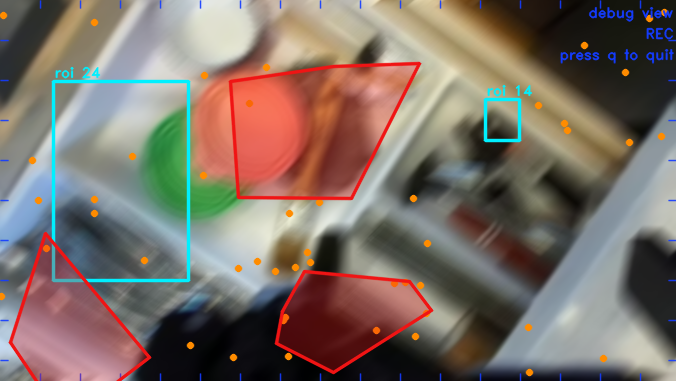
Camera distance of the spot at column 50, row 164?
41.5 cm
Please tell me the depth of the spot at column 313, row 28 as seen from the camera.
42.7 cm
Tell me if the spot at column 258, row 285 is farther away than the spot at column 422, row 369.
Yes
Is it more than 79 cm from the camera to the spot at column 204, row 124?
No
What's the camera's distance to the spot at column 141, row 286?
44.7 cm
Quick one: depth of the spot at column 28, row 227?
44.6 cm
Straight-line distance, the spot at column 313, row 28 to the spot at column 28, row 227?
27.9 cm
